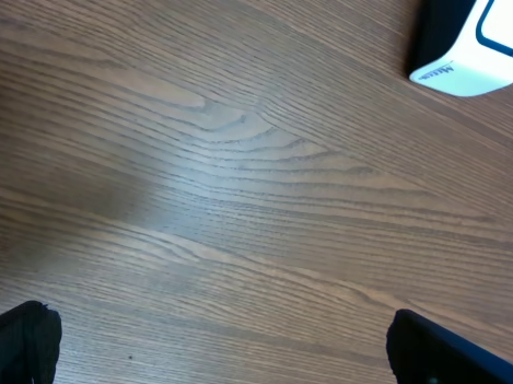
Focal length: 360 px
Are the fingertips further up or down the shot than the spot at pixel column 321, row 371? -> up
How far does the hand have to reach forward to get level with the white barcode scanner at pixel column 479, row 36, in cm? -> 25.8 cm
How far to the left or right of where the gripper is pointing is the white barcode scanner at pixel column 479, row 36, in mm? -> right 220 mm
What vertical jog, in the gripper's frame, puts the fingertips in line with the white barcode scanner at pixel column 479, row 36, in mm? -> up 64 mm
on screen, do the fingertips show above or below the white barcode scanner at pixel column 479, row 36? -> below
